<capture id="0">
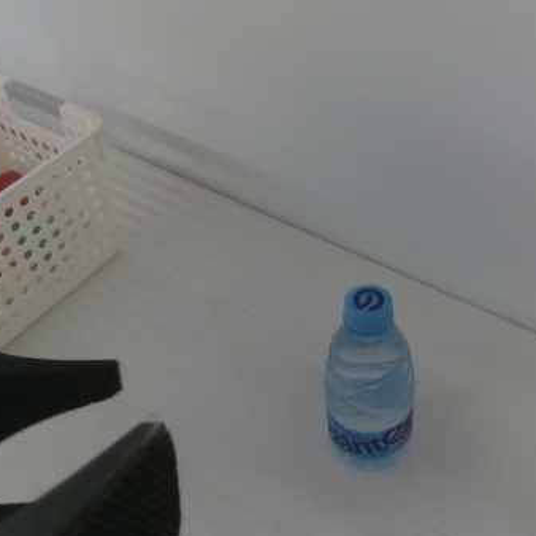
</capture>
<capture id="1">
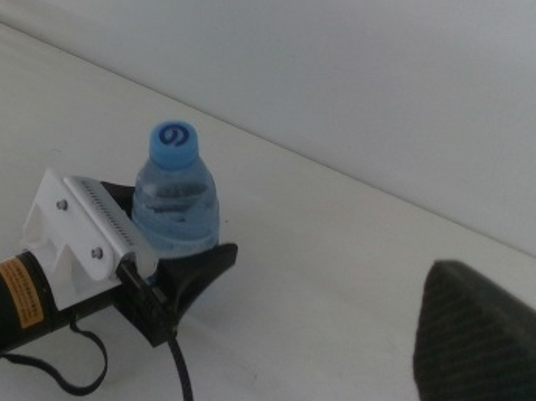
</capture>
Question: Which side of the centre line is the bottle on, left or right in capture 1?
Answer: left

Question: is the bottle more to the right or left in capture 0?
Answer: right

